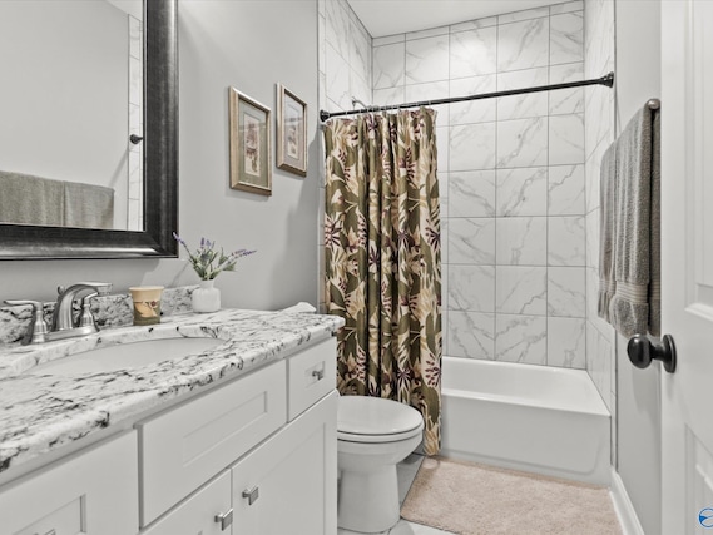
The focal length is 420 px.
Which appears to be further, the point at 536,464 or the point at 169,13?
the point at 536,464

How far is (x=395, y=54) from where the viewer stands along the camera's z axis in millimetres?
3071

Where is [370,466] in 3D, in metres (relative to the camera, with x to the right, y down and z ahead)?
(0.06, 0.76, 1.60)

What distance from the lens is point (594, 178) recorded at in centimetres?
222

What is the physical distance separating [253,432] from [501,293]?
2.22 metres

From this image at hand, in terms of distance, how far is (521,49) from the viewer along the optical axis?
2707 millimetres

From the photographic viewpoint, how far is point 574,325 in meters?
2.59

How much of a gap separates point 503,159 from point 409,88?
35.2 inches

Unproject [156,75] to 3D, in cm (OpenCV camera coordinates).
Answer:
(-61, -58, 130)

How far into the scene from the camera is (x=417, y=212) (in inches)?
81.0

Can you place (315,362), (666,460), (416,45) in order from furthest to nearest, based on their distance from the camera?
(416,45), (315,362), (666,460)

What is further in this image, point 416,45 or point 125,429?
point 416,45

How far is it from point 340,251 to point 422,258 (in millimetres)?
440

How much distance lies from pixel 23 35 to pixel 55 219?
16.9 inches

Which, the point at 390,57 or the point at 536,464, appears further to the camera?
the point at 390,57

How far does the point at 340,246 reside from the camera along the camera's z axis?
219 centimetres

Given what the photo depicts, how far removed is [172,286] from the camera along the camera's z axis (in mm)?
1384

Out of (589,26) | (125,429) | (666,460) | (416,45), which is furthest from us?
(416,45)

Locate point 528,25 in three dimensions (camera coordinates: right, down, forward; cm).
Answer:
(112, -158, 268)

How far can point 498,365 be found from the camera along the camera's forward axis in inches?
107

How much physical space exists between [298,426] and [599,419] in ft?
5.15

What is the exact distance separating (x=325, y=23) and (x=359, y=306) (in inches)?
63.6

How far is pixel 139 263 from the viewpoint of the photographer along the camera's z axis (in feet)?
4.18
